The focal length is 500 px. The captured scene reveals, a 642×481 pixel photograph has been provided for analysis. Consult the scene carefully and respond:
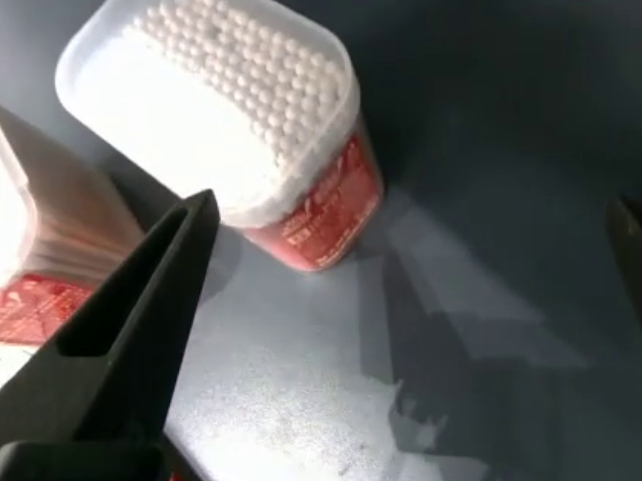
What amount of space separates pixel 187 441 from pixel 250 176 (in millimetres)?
115

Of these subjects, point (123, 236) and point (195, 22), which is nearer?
point (195, 22)

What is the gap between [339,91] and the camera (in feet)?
0.451

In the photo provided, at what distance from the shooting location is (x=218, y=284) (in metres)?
0.214

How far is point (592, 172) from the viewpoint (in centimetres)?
18.7

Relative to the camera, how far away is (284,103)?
0.141m

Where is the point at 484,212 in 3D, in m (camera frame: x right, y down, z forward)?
(0.065, -0.011, 0.193)

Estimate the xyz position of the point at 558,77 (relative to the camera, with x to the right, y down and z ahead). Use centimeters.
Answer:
(10.0, -6.9, 20.2)

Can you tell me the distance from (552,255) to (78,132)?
236 mm

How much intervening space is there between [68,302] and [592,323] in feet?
0.593

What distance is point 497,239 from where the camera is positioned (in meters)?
0.189

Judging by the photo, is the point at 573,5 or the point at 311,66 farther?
the point at 573,5

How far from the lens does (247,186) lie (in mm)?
139

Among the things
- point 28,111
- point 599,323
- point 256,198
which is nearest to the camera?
point 256,198

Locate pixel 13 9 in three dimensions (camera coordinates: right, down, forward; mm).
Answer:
(-178, -134, 306)

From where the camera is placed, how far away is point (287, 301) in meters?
0.204

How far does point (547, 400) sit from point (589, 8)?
168mm

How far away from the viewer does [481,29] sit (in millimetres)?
217

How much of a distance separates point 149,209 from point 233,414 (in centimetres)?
10.4

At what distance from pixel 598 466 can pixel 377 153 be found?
0.462ft

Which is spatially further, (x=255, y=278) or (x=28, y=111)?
(x=28, y=111)

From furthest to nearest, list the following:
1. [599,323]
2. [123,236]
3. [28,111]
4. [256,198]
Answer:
1. [28,111]
2. [123,236]
3. [599,323]
4. [256,198]

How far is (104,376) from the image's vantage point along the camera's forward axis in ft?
0.255
